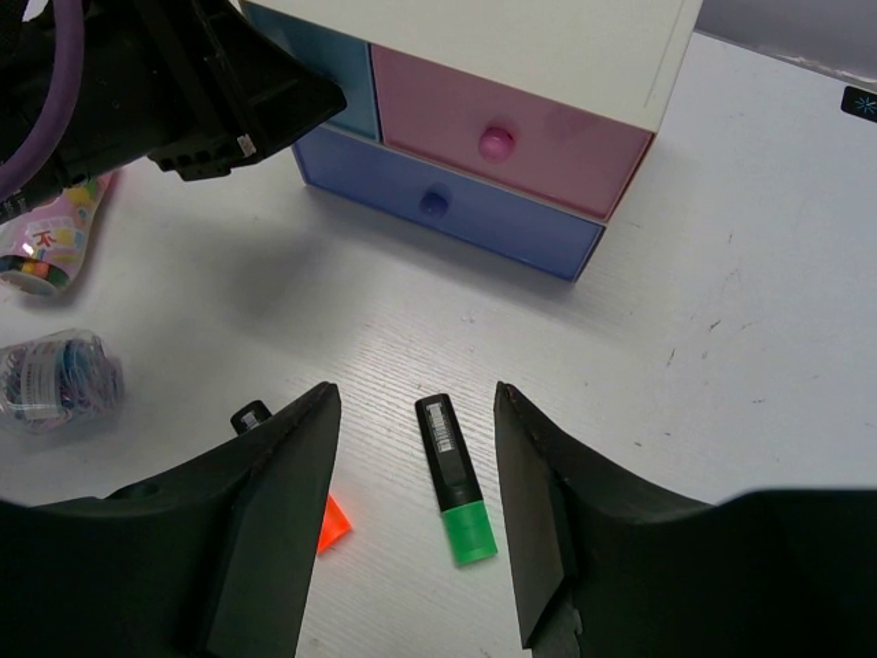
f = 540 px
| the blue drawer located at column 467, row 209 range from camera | 372 millimetres |
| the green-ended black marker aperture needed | 25 millimetres |
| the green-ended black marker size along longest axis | 104 millimetres |
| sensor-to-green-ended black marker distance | 328 millimetres |
